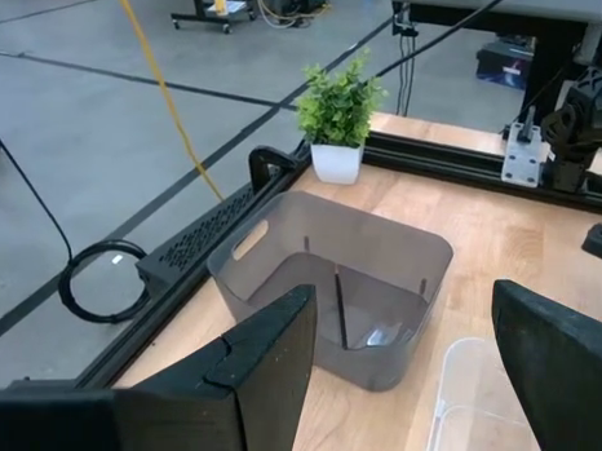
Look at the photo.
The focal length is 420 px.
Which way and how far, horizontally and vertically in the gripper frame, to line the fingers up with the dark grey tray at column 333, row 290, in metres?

Aligning the claw with the dark grey tray at column 333, row 290 in the gripper's frame takes 0.044 m left and 0.167 m down.

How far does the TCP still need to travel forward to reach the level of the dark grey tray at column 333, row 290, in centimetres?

Only counting the approach direction, the dark grey tray at column 333, row 290 is forward of the fingertip plane by 30.4 cm.

